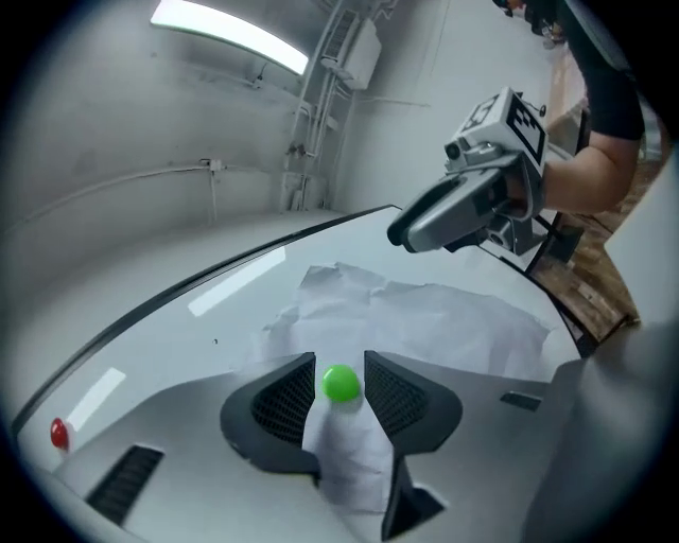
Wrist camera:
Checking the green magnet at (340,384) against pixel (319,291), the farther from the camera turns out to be pixel (319,291).
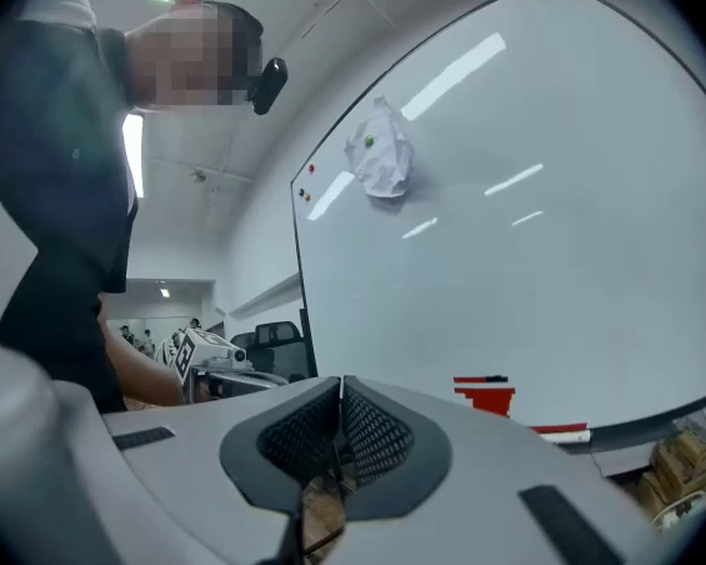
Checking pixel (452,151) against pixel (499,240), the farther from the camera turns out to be pixel (452,151).
